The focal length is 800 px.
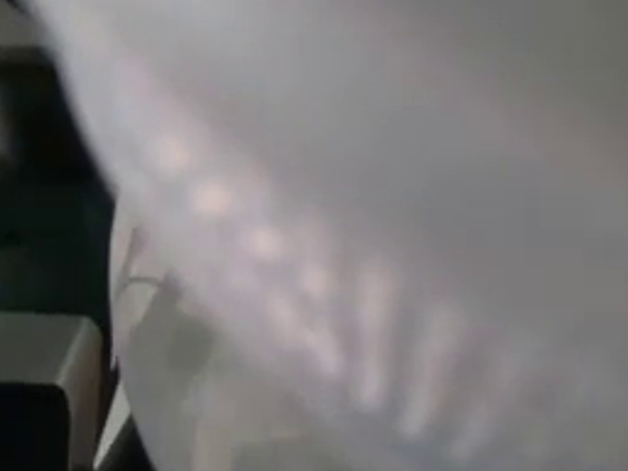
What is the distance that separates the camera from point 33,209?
0.509 m

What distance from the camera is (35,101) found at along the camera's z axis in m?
0.509

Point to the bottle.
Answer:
[587,244]

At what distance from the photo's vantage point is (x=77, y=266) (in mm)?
476

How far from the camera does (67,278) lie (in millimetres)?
470
